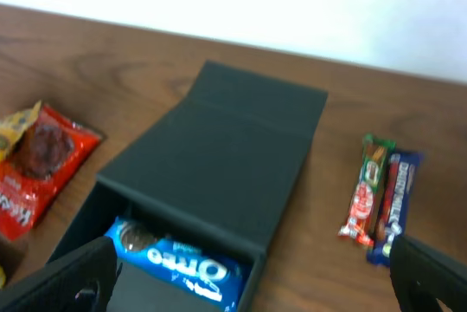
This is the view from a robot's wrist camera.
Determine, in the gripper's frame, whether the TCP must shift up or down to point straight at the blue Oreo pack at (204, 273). Go down.
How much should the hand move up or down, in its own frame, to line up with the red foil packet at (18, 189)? Move the gripper 0.122 m down.
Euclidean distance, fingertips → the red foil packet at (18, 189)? 0.407 m away.
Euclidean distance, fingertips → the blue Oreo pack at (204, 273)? 0.221 m away.
